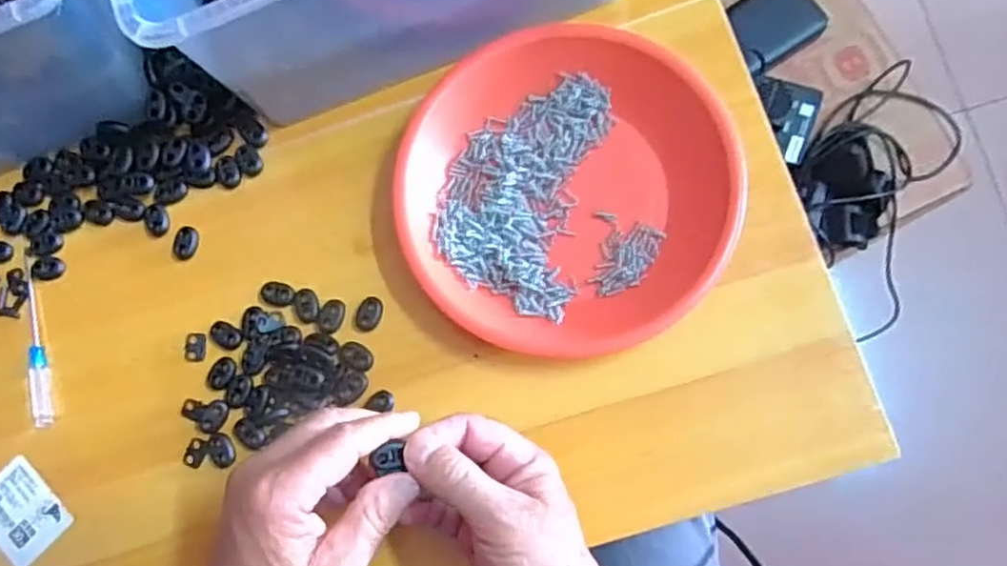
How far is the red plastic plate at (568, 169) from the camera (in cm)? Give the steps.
Edge pixels: (391, 189), (747, 189)
Actual span across the view: about 21.1 cm
Span in the image = 747 - 391 = 356 px
Focal length: about 680 px
Depth = focal length * actual span / span in the image = 680 * 21.1 / 356 = 40.3 cm
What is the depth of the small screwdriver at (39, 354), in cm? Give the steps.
Edge pixels: (32, 281), (44, 428)
Actual span across the view: about 9.7 cm
Span in the image = sqrt((44 - 32)^2 + (428 - 281)^2) = 147 px
Depth = focal length * actual span / span in the image = 680 * 9.7 / 147 = 44.9 cm
